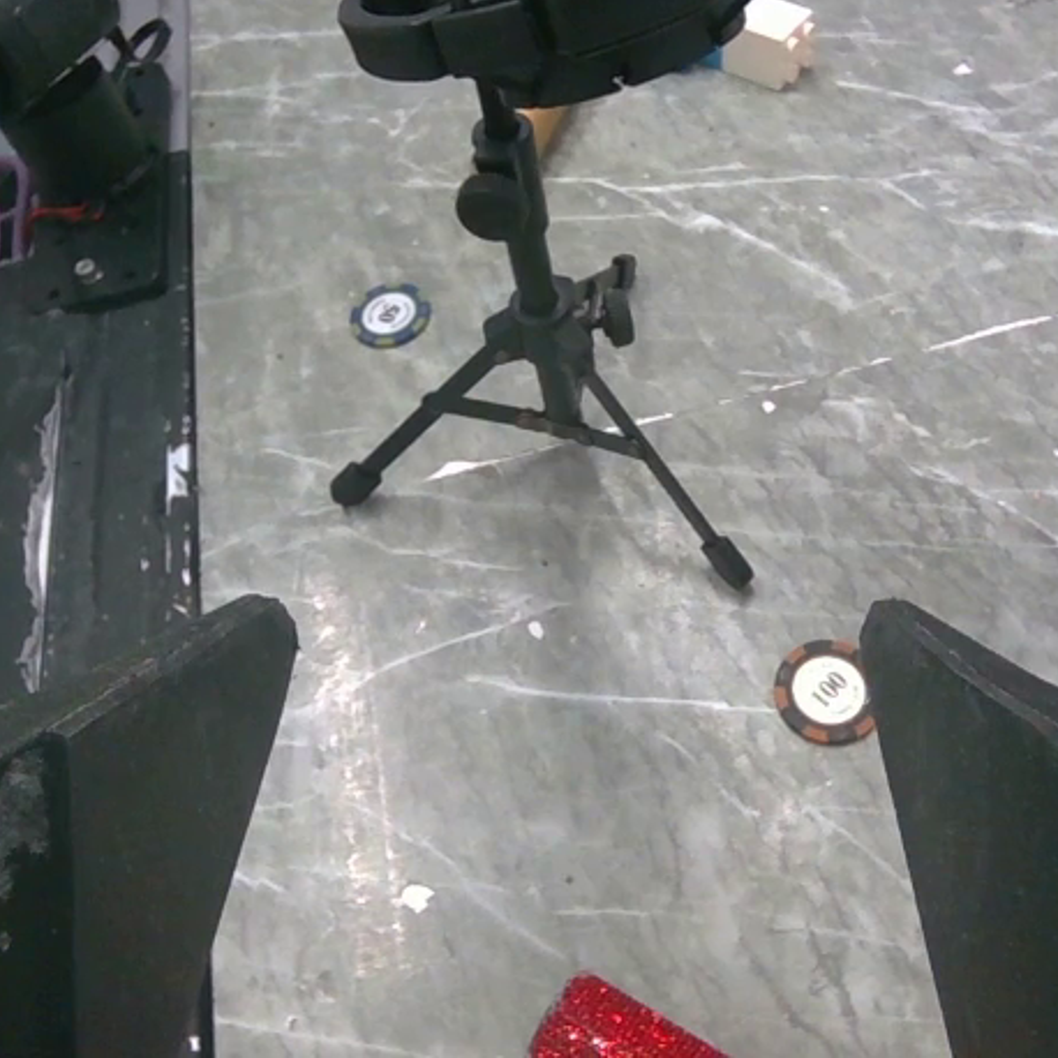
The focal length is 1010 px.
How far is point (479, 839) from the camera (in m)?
0.354
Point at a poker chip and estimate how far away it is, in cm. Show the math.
Pixel: (823, 705)
Opposite edges: (808, 642), (832, 745)
Span in the image = √((832 − 808)² + (745 − 642)²) = 106 px
Physical span ≈ 3.9 cm
Distance = focal length × physical span ÷ span in the image = 1010 × 3.9 ÷ 106 = 37.2 cm
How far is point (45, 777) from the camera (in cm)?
8.7
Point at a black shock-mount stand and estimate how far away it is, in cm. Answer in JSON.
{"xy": [557, 308], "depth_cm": 36.3}
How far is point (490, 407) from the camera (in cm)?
41.6
